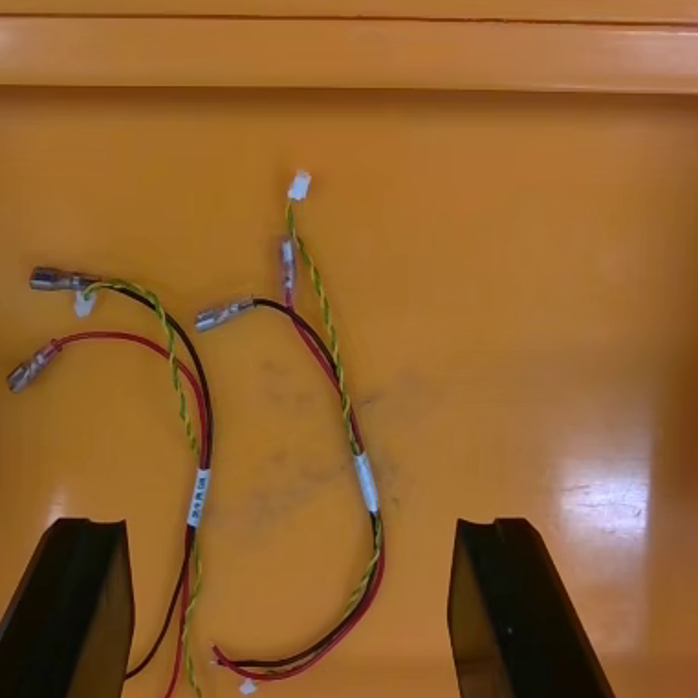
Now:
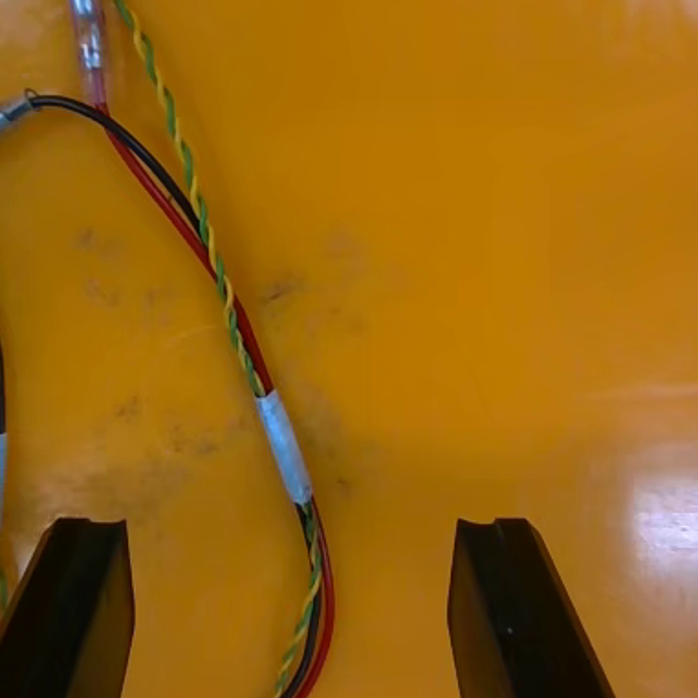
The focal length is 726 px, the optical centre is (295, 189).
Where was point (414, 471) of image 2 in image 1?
[435, 495]
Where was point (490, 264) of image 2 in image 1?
[485, 392]
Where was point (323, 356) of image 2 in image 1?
[392, 434]
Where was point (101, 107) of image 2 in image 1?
[290, 307]
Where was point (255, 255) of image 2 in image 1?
[362, 382]
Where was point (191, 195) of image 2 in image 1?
[334, 353]
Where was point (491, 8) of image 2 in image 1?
[498, 268]
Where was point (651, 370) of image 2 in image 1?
[564, 449]
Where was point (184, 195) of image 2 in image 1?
[329, 352]
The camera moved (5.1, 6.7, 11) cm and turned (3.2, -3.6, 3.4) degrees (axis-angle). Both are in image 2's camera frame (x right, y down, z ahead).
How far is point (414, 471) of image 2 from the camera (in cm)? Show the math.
In image 1: (435, 495)
Lens distortion: small
With the camera's turn undone = (435, 495) rotated by (-3.2, 3.6, -3.4) degrees = (507, 538)
Disparity in x = 507 - 414 = 93 px
Pixels from centre = 507 - 295 = 212 px
Depth = (focal length * move right - pixels from centre * move ahead) / disparity = (726 * 5.1 - 212 * 11) / 93 = (3702.6 - 2332) / 93 = 1370.6 / 93 = 14.7 cm
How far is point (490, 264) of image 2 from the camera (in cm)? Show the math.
In image 1: (485, 392)
Lens distortion: small
With the camera's turn undone = (485, 392) rotated by (-3.2, 3.6, -3.4) degrees = (552, 427)
Disparity in y = 427 - 264 = 163 px
Pixels from centre = 427 - 189 = 238 px
Depth = (focal length * move down - pixels from centre * move ahead) / disparity = (726 * 6.7 - 238 * 11) / 163 = (4864.2 - 2618) / 163 = 2246.2 / 163 = 13.8 cm
